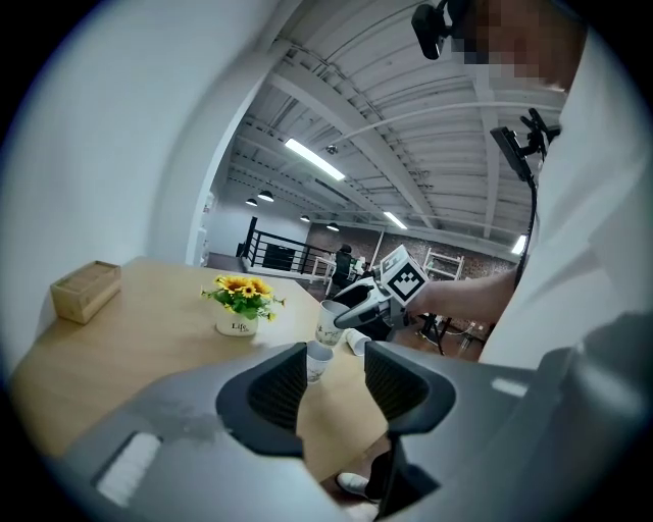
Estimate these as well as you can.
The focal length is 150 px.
small cup (x, y)	x=318, y=362
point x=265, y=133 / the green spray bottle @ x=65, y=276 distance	Can't see any green spray bottle.
point x=452, y=184 depth	2.2 metres.
